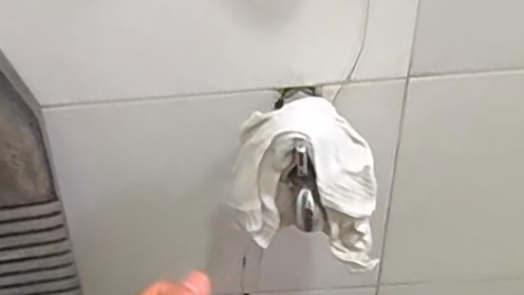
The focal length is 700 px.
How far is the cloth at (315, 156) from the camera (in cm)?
46.8
